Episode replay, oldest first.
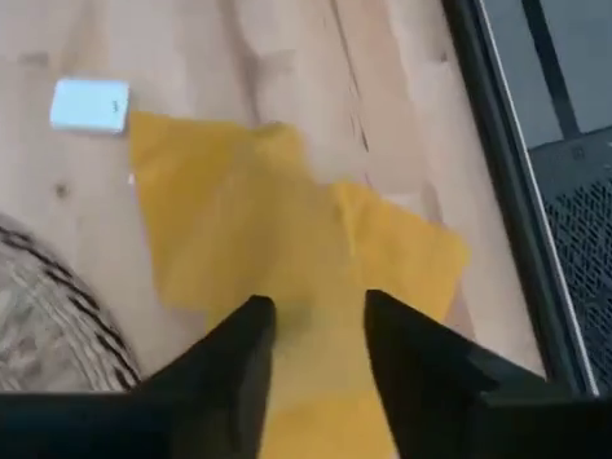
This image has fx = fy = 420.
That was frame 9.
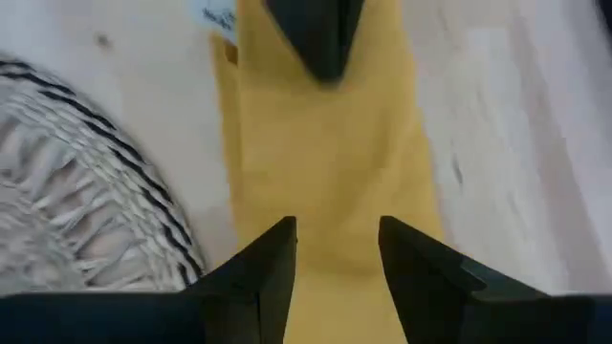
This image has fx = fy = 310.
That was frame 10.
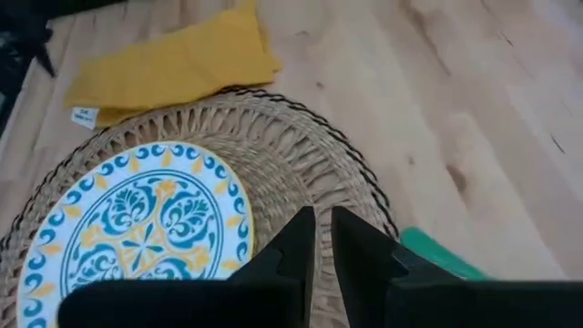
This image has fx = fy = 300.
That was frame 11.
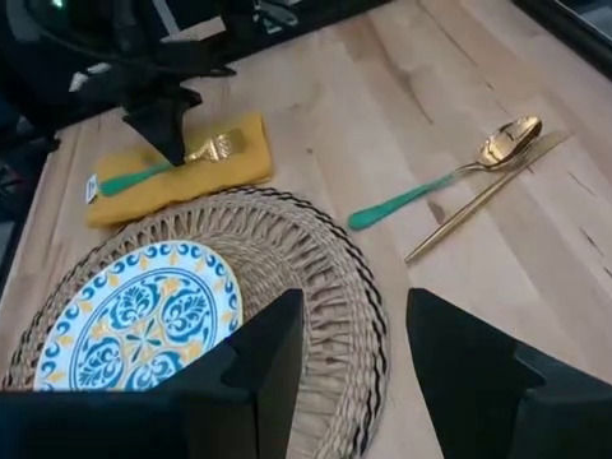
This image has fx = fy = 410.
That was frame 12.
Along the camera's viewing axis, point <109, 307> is 40.8 centimeters out.
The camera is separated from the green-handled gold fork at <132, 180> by 51.9 centimeters.
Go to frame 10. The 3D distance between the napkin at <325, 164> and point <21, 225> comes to 17.5 centimeters.
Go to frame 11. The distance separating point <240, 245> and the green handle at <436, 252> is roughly 15.8 centimeters.
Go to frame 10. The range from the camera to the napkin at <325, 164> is 18.7 centimeters.
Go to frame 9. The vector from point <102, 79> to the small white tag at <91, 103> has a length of 2.0 centimeters.
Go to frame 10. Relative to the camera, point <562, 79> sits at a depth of 20.2 centimeters.
